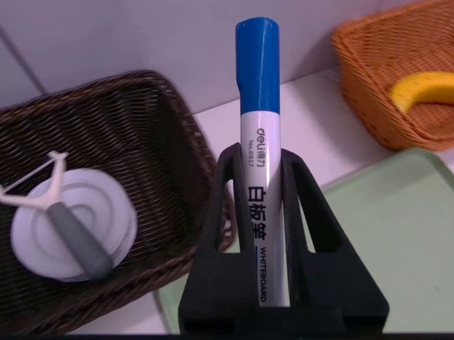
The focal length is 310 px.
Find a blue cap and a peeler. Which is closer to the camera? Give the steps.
Blue cap: pixel (257, 29), depth ≈ 11.3 cm
Peeler: pixel (93, 259), depth ≈ 26.8 cm
Comparison: 11.3 < 26.8
Closer to the camera: blue cap
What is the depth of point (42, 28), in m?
0.24
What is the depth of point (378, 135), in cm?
40.8
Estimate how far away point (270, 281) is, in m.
0.11
